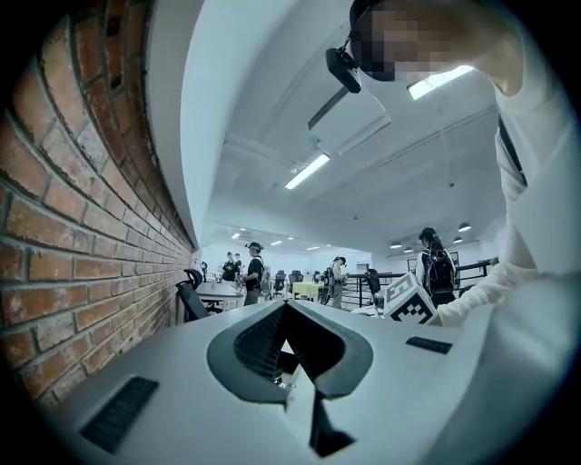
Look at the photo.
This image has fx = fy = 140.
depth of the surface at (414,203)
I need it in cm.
379.4 cm
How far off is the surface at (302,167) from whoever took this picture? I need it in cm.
237.2 cm
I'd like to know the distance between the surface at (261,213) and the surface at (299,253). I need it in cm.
242.2 cm
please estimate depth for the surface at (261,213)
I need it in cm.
365.8 cm
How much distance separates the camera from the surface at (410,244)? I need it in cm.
511.7 cm
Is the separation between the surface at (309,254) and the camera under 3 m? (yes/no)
no
